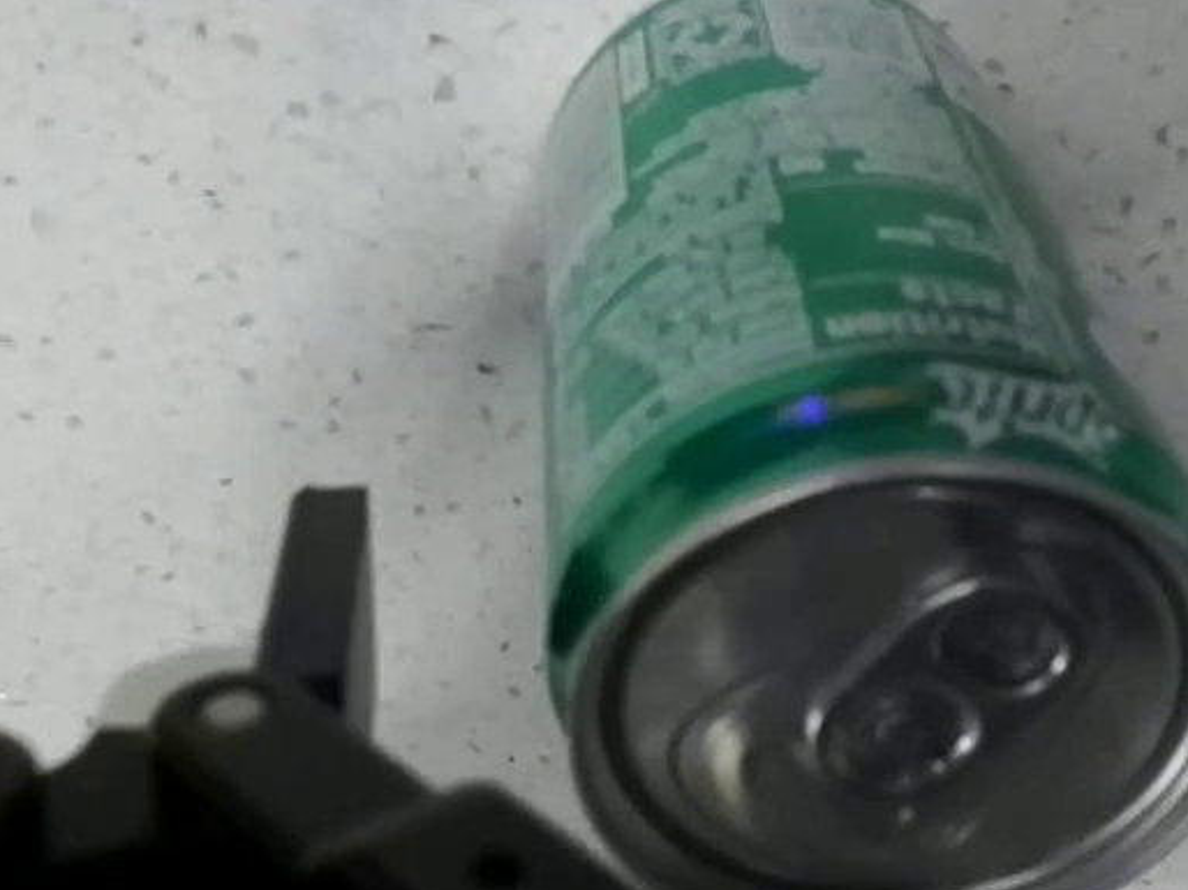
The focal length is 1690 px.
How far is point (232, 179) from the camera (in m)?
0.227
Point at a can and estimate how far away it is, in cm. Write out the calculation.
Pixel: (893, 636)
Edge pixels: (546, 449), (1166, 443)
Span in the image = sqrt((1166 - 546)**2 + (449 - 443)**2) = 620 px
True span ~ 5.2 cm
Depth = focal length * true span / span in the image = 1690 * 5.2 / 620 = 14.2 cm
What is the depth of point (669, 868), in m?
0.144
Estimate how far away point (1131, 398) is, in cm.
13.6
